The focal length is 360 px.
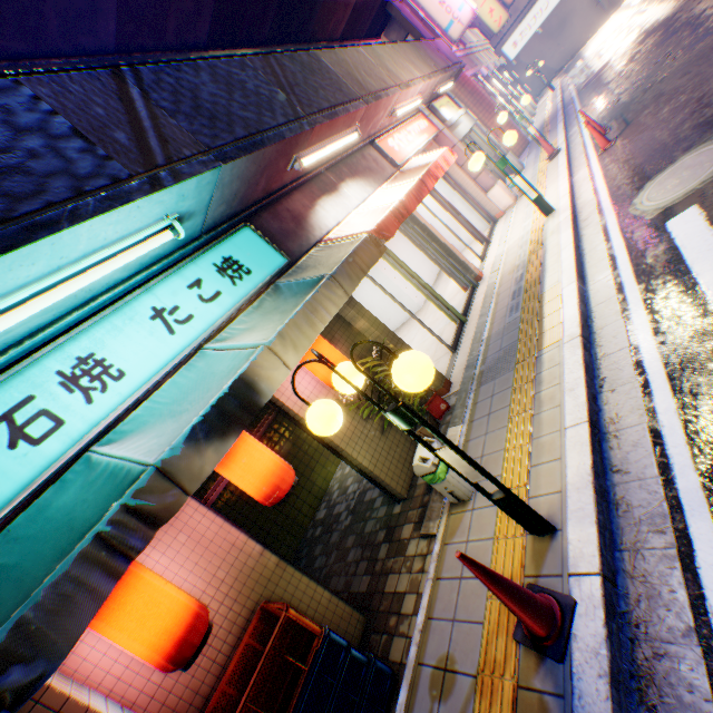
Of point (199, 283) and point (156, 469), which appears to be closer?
point (156, 469)

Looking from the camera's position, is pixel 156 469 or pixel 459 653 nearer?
pixel 156 469

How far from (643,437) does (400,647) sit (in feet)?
9.51

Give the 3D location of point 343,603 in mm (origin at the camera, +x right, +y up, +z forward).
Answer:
(-140, -2703, 3904)

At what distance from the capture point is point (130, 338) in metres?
3.25

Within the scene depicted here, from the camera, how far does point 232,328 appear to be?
3818 mm

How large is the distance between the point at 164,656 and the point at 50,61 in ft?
22.3

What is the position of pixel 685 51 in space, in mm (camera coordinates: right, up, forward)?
(8015, 7418, 8680)

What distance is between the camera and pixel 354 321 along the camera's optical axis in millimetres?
5785

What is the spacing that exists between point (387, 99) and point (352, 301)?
440 cm

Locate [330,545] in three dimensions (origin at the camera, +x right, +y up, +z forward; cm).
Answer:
(-43, -313, 591)

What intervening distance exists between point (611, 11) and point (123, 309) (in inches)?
1740

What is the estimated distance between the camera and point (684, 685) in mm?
1908

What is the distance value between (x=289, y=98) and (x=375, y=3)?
32.5 feet

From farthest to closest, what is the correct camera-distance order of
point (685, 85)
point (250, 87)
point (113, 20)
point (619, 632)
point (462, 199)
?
1. point (462, 199)
2. point (685, 85)
3. point (113, 20)
4. point (250, 87)
5. point (619, 632)

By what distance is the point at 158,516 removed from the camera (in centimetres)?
221

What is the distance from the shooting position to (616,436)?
322 centimetres

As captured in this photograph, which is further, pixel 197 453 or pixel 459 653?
pixel 459 653

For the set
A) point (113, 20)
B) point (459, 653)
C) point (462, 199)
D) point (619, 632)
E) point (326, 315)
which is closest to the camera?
point (619, 632)

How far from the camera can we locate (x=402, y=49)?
9266mm

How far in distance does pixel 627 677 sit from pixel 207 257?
4925 mm

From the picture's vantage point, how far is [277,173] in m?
4.87

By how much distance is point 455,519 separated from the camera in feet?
12.8
